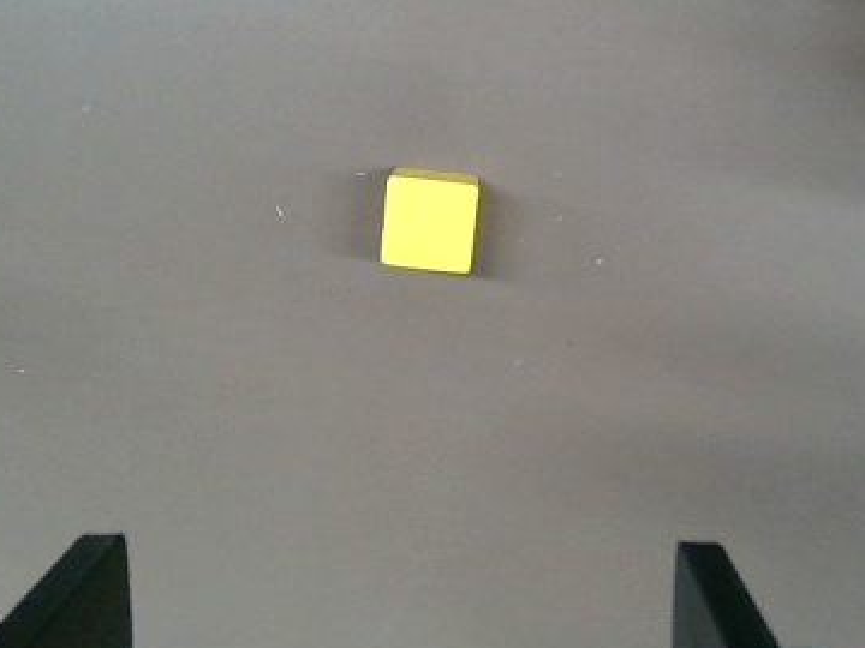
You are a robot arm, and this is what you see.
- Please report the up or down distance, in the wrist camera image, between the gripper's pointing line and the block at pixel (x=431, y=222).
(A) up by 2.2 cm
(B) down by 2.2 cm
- (A)
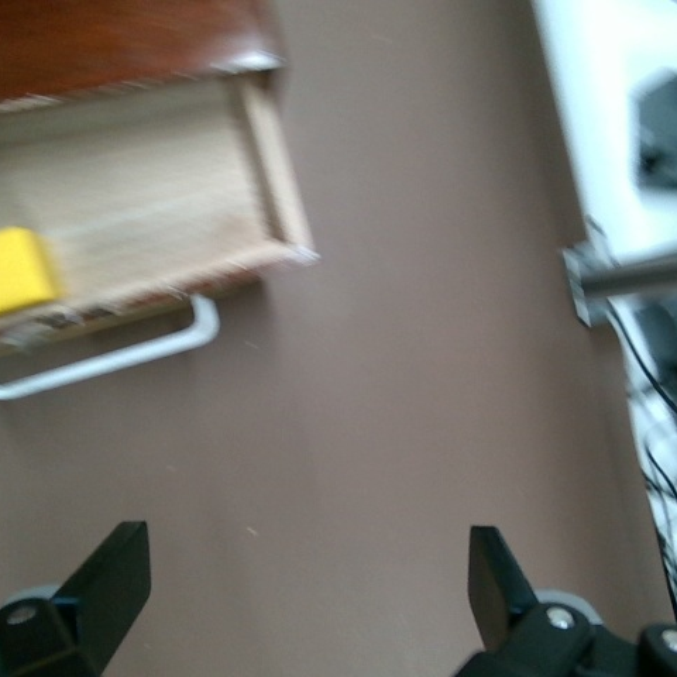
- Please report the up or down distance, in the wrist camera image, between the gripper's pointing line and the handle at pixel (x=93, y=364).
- Up by 1.5 cm
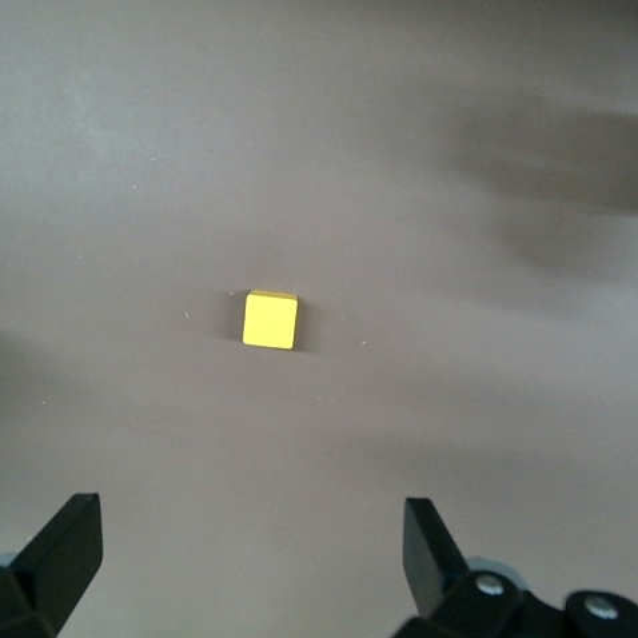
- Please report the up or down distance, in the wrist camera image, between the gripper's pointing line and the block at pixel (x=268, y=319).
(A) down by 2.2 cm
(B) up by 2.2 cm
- (B)
